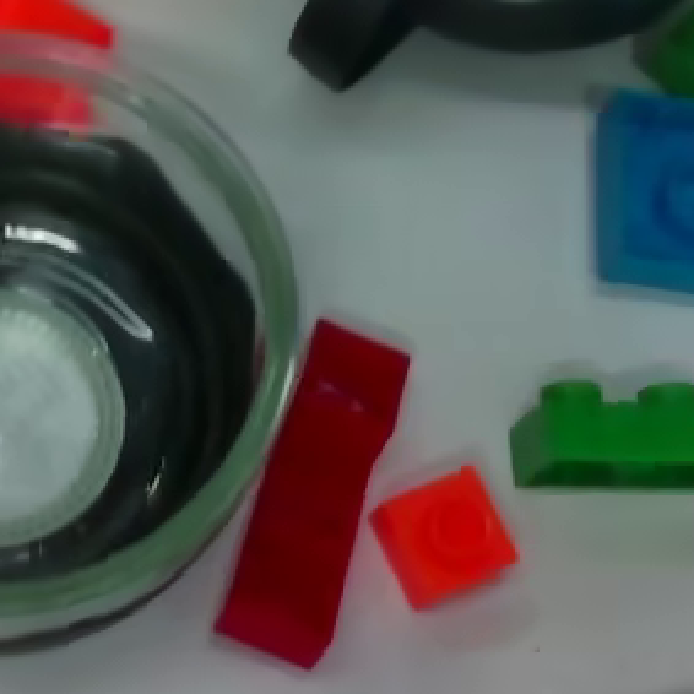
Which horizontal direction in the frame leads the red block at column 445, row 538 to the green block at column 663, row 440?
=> right
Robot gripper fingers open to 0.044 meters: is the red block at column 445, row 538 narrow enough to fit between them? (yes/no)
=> yes
